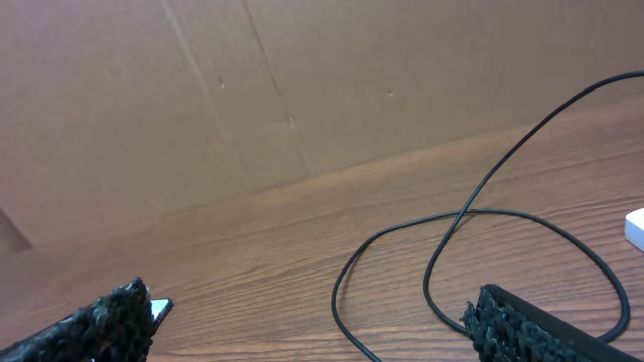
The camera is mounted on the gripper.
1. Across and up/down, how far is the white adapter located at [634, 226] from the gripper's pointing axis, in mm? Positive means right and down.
(+270, +81)
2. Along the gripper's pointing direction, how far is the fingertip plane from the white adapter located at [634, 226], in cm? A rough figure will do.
17
